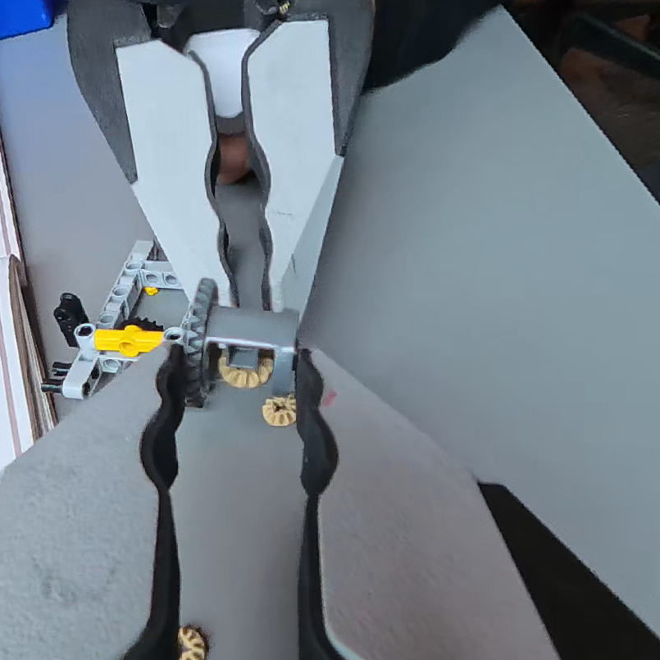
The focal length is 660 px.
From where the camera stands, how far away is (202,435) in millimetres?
214

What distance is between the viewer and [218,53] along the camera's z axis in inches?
8.97

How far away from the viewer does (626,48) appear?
58.02 inches

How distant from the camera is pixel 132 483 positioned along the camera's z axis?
3.47 inches

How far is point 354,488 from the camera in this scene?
92 mm

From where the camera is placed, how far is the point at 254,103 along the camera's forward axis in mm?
207

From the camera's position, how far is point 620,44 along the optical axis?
1.478 meters
